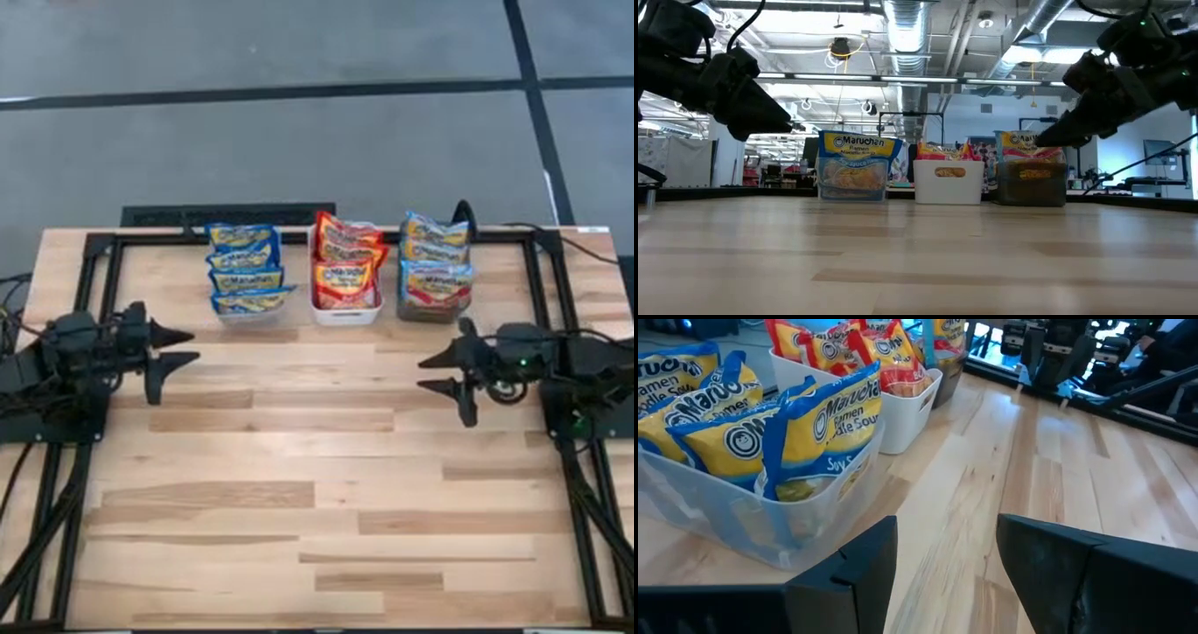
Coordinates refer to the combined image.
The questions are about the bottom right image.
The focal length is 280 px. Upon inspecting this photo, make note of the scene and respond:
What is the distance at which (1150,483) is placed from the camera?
1.465 feet

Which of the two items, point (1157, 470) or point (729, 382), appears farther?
point (1157, 470)

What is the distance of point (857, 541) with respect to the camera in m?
0.080

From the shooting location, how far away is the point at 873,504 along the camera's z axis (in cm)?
28.7

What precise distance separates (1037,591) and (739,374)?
281mm

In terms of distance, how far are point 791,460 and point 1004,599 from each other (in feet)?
0.621

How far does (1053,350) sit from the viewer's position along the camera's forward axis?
462 millimetres

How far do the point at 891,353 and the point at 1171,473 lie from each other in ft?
1.712

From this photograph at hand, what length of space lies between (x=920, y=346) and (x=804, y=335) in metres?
0.172

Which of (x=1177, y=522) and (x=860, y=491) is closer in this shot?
(x=860, y=491)

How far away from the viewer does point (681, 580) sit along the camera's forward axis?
189mm

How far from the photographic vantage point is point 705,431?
0.171 m

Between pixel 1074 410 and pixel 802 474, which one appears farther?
pixel 1074 410

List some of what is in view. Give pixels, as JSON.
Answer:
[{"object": "clear bin", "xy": [716, 525]}]

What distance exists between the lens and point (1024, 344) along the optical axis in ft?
1.511

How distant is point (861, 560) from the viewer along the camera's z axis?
6.9 cm

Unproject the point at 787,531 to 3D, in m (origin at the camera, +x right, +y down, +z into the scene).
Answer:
(-0.088, 0.034, 0.186)

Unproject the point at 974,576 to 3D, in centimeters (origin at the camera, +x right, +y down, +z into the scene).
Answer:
(4.5, 8.2, 24.0)
